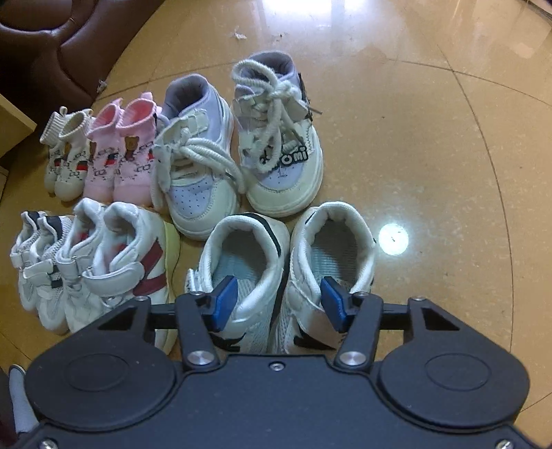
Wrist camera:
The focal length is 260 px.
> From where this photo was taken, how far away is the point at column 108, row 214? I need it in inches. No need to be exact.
8 in.
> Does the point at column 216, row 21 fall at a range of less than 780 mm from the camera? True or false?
True.
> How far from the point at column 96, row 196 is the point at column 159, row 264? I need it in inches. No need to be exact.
5 in.
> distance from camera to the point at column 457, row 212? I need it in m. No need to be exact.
0.23 m.
